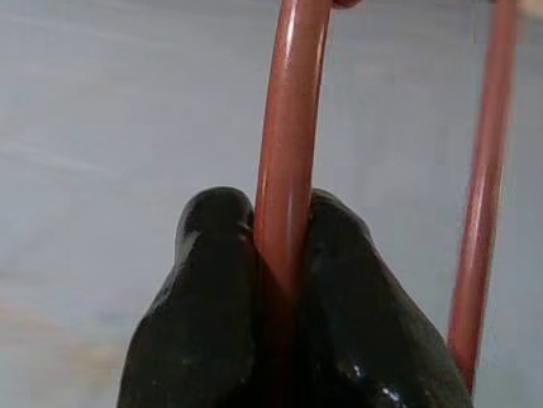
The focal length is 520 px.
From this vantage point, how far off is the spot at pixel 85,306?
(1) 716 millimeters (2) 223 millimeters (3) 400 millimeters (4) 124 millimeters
(2) 223 millimeters
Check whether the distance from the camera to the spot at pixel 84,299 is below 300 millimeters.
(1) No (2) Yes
(2) Yes
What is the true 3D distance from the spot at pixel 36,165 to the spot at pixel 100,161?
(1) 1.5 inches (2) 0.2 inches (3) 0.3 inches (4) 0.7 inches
(1) 1.5 inches
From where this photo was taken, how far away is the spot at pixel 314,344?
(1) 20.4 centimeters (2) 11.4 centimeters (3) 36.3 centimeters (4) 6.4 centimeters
(4) 6.4 centimeters
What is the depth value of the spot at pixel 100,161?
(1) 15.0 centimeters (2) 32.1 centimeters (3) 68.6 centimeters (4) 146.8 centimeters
(2) 32.1 centimeters
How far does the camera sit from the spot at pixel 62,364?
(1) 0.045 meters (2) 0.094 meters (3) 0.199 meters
(3) 0.199 meters
